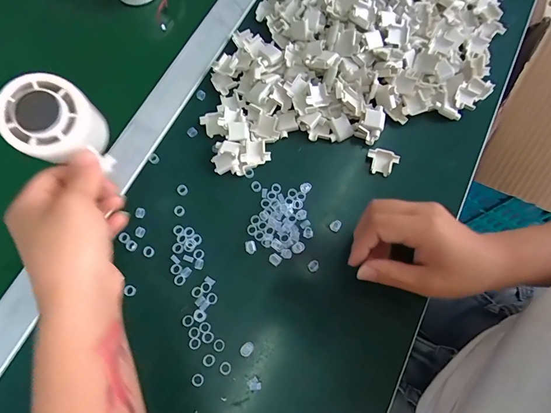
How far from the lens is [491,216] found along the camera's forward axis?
82.8 centimetres

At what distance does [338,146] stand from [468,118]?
0.454 feet

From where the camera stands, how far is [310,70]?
367 mm

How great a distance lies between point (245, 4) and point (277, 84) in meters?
0.137

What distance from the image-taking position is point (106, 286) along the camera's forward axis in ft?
0.718

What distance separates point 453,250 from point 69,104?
11.37 inches

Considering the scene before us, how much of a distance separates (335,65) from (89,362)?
321 mm

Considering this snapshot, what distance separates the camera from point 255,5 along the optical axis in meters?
0.407

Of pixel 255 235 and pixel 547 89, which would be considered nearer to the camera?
pixel 255 235

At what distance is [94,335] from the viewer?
0.656 ft

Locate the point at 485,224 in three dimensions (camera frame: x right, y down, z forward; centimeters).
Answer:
(52.5, 4.6, 86.1)

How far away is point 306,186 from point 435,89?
174 mm

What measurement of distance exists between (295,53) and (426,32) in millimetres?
149

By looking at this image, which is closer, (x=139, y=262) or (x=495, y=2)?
(x=139, y=262)

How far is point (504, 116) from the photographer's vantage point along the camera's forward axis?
44.3 cm

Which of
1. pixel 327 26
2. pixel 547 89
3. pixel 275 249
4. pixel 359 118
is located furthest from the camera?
pixel 547 89

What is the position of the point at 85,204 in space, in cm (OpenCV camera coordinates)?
(-12.2, -0.1, 22.1)

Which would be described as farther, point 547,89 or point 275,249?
point 547,89

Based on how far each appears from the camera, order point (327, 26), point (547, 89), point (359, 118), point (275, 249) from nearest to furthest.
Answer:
point (275, 249)
point (359, 118)
point (327, 26)
point (547, 89)

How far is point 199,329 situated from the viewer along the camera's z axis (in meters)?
0.298

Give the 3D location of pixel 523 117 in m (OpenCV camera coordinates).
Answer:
(0.320, -0.115, 0.444)

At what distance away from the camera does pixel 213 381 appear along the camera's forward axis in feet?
0.937

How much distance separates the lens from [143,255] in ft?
1.046
